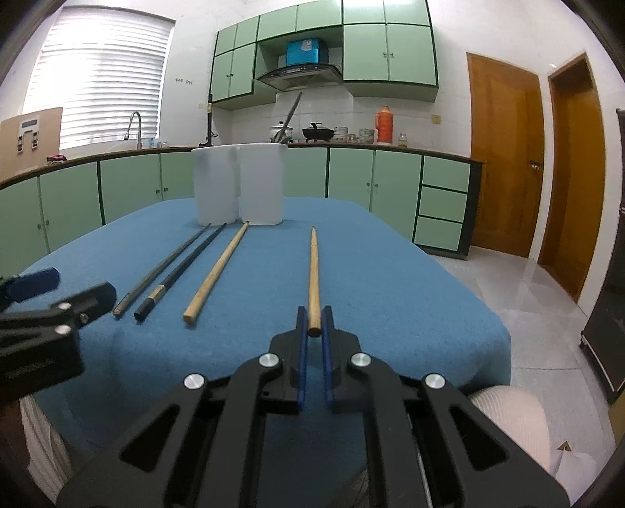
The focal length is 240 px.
1. ok so the point at (x=433, y=240) and the point at (x=248, y=113), which one is further away from the camera in this shot
Use a full sentence.
Of the point at (x=433, y=240) and the point at (x=248, y=113), the more distant from the viewpoint is the point at (x=248, y=113).
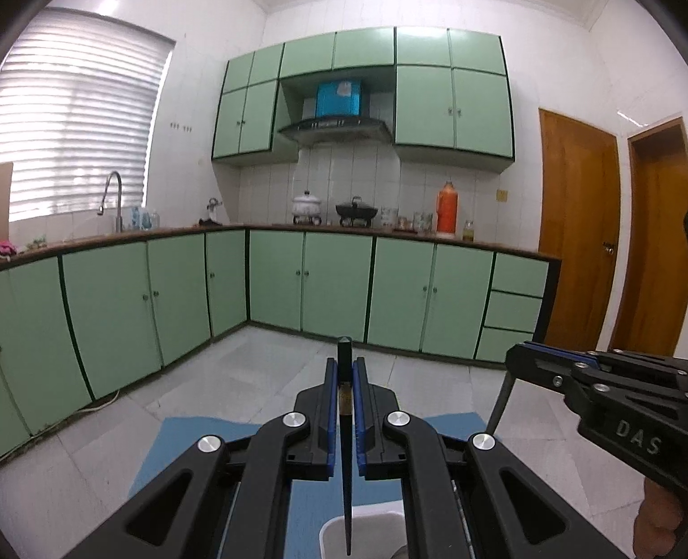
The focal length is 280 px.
2. ok so the point at (x=216, y=383) and the point at (x=369, y=126), which one is further away from the camera in this shot
Use a full sentence.
Of the point at (x=216, y=383) and the point at (x=369, y=126), the more distant from the viewpoint is the point at (x=369, y=126).
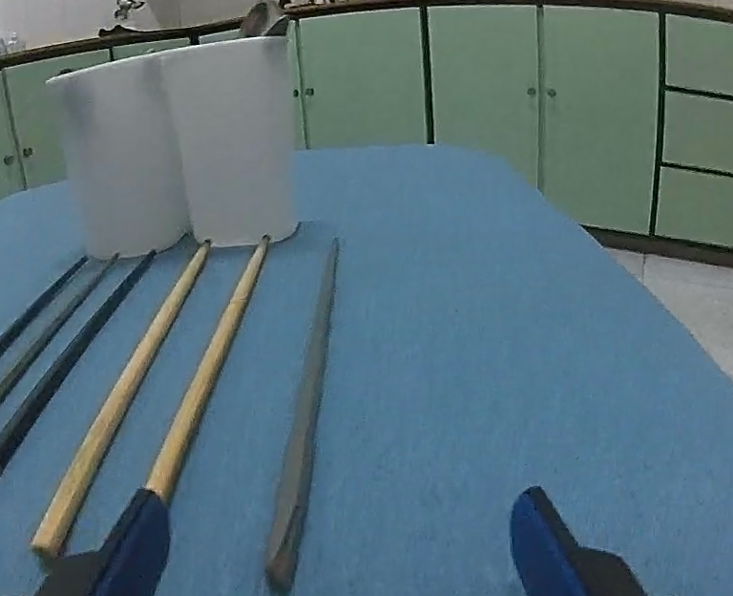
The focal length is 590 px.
3. ok so the point at (x=329, y=15) and the point at (x=166, y=129), which one is further away from the camera in this shot
Use a full sentence.
Of the point at (x=329, y=15) and the point at (x=166, y=129), the more distant from the viewpoint is the point at (x=329, y=15).
